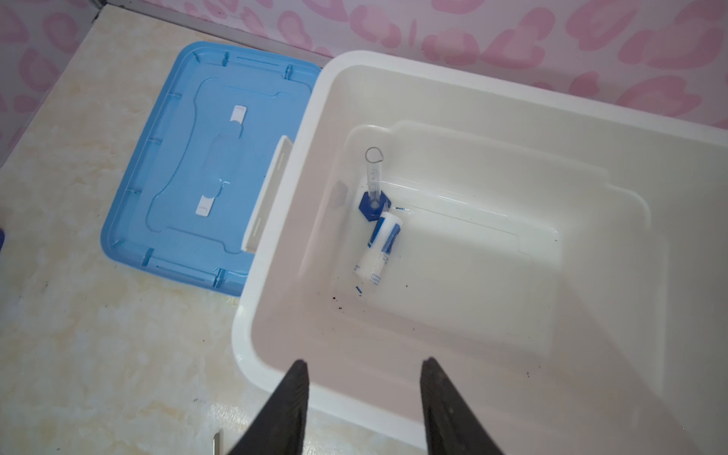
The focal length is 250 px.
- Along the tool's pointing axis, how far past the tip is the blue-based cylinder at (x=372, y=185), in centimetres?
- 23.1 centimetres
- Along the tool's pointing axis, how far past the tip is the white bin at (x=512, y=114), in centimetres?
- 15.5 centimetres
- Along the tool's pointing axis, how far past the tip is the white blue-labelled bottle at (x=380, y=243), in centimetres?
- 20.6 centimetres
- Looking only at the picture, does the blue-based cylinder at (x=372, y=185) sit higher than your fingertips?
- yes
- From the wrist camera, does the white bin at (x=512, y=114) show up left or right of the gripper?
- right
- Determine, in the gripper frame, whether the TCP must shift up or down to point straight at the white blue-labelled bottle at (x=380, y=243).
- down
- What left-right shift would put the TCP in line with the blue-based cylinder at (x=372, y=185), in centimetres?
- 1.6 centimetres to the right
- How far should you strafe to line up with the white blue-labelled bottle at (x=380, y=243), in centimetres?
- 2.6 centimetres to the right
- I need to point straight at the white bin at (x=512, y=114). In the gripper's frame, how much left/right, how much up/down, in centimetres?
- 12.2 centimetres to the right / 7.2 centimetres up
